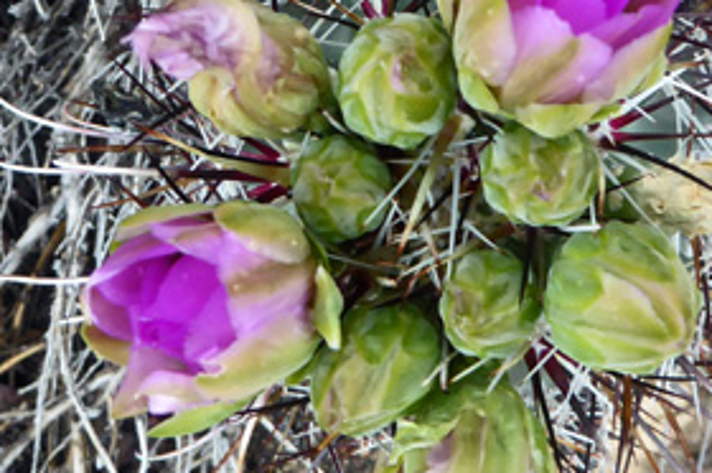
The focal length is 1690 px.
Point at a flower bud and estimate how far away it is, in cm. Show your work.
Location: (207, 306)
Opposite edges: (90, 344), (321, 268)
Apparent size = sqrt((321 - 90)^2 + (344 - 268)^2) = 243 px
Actual size ≈ 2.7 cm
Distance = focal length * actual size / apparent size = 1690 * 2.7 / 243 = 18.8 cm
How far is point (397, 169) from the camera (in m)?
0.21
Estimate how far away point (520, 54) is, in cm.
18.0
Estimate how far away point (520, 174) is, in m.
0.19
